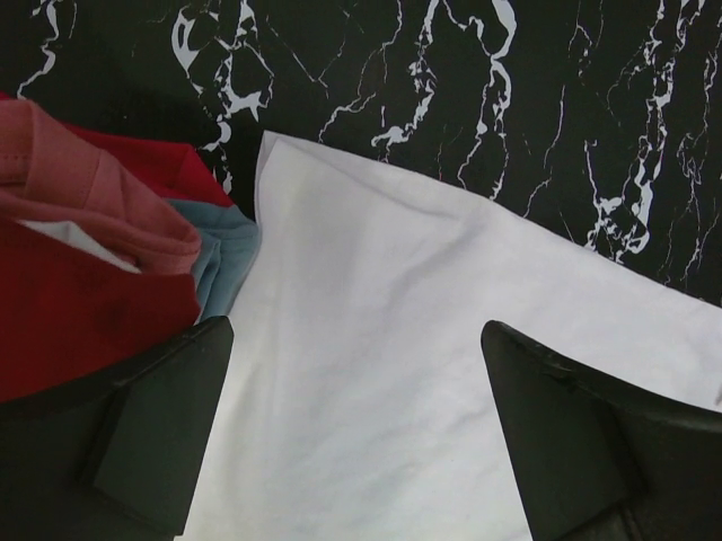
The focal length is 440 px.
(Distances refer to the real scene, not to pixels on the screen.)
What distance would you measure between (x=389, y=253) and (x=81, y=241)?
0.15 metres

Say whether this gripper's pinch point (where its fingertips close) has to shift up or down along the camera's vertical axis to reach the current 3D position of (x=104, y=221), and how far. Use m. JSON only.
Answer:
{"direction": "up", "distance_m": 0.039}

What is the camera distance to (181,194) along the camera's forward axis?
204 mm

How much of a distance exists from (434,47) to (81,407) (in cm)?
25.1

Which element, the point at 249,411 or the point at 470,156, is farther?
the point at 470,156

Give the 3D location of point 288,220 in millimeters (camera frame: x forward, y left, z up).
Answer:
(233, 39, 29)

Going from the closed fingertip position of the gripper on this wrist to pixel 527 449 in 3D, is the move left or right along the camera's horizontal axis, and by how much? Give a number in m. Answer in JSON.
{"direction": "right", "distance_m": 0.043}

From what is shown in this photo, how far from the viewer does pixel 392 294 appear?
0.26 meters

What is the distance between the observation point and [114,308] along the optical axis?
4.92 inches

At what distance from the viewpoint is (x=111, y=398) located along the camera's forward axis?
7.9 centimetres

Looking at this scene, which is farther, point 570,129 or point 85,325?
point 570,129

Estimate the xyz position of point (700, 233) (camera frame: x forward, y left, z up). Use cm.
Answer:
(32.9, -25.5, 3.1)

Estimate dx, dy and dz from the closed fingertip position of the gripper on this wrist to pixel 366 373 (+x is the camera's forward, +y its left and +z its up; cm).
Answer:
(10.7, -0.4, -3.8)

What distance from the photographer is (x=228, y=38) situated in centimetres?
21.7

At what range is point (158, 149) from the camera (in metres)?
0.21

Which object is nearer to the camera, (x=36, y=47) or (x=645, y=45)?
(x=36, y=47)

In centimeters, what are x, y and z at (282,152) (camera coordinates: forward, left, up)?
(22.6, 4.1, 6.3)

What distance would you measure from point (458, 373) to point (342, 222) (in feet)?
0.39

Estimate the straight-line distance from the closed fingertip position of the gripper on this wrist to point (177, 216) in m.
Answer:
0.09

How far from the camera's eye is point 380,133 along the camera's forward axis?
0.25 m

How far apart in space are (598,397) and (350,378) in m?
0.18

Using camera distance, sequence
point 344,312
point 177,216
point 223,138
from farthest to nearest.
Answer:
point 344,312 > point 223,138 > point 177,216

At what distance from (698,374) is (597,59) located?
25.2 centimetres

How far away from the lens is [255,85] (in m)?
0.22

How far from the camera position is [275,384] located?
0.24m

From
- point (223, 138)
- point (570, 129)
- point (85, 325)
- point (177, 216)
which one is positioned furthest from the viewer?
point (570, 129)

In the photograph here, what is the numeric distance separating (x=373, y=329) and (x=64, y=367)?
16.2 cm
